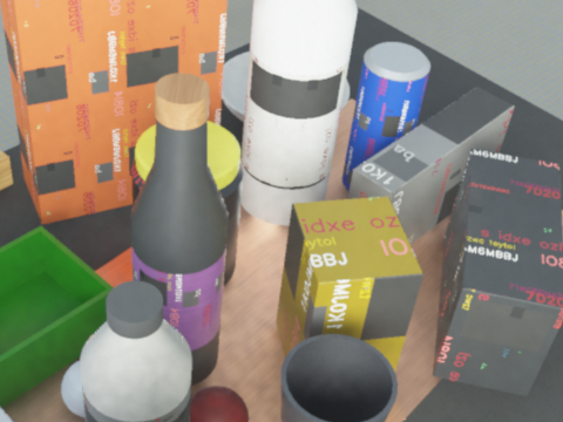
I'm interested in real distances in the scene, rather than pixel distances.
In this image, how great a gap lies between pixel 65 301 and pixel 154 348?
0.215m

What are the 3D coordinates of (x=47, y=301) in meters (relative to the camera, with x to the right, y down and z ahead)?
(-0.176, 0.068, 0.666)

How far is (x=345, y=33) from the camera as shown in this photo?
2.135 ft

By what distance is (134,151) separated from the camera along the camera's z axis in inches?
28.49

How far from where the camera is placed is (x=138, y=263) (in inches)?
21.84

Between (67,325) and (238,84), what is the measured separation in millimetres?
360

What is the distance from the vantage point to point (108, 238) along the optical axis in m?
0.727

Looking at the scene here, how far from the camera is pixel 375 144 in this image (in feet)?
2.444

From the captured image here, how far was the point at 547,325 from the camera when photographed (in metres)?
0.596

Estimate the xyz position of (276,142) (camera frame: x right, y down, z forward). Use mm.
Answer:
(-4, -54, 702)

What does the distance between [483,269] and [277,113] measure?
19.6 centimetres

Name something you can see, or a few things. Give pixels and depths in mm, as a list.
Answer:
- box (347, 274): 550 mm
- tray (8, 315): 652 mm
- cup (333, 395): 567 mm
- bottle (183, 220): 524 mm

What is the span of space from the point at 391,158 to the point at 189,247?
224 mm

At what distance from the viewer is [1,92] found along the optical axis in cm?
236.5

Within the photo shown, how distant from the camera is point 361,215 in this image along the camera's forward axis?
1.943ft
